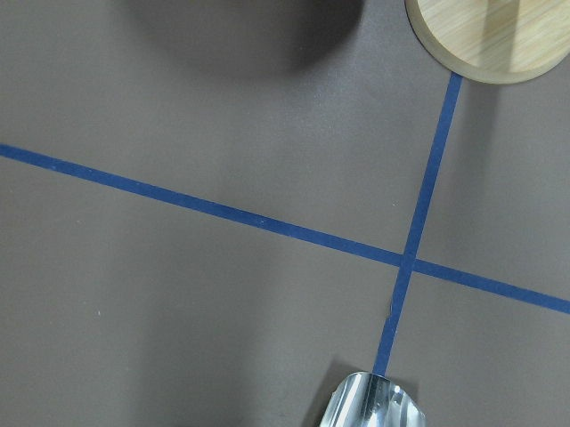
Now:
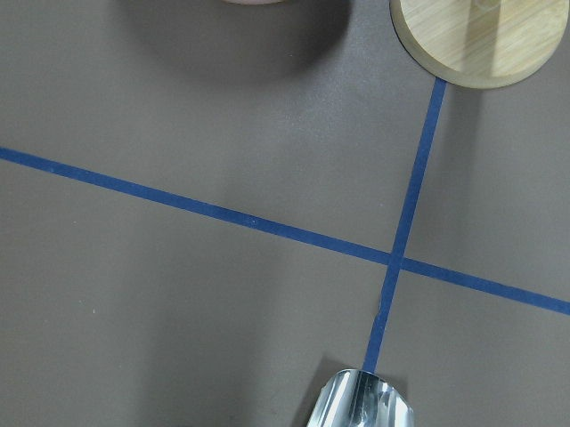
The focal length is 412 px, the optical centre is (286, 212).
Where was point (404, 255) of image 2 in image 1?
[417, 257]
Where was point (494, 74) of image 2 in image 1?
[513, 69]
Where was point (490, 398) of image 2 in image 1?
[501, 402]
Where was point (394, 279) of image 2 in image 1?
[405, 281]
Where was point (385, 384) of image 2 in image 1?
[396, 386]
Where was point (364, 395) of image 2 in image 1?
[375, 397]
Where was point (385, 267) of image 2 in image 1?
[396, 268]
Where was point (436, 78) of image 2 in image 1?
[452, 73]
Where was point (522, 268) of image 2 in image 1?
[536, 270]
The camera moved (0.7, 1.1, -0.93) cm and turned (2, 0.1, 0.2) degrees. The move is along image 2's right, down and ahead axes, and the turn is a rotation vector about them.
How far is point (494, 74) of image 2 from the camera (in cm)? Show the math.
Match in image 1: (513, 69)
Lens distortion: small
Corrected for the turn = (513, 69) rotated by (-2, -0.1, -0.2) degrees = (509, 84)
Disparity in x = 509 - 494 = 15 px
Pixels from centre = 509 - 286 = 223 px
Depth = (focal length * move right - pixels from centre * move ahead) / disparity = (412 * 0.7 - 223 * (-0.93)) / 15 = (288.4 - (-207.39)) / 15 = 495.79 / 15 = 33.1 cm
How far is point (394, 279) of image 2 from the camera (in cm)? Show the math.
Match in image 1: (405, 281)
Lens distortion: small
Corrected for the turn = (405, 281) rotated by (-2, -0.1, -0.2) degrees = (405, 295)
Disparity in y = 295 - 279 = 16 px
Pixels from centre = 295 - 212 = 83 px
Depth = (focal length * move down - pixels from centre * move ahead) / disparity = (412 * 1.1 - 83 * (-0.93)) / 16 = (453.2 - (-77.19)) / 16 = 530.39 / 16 = 33.1 cm
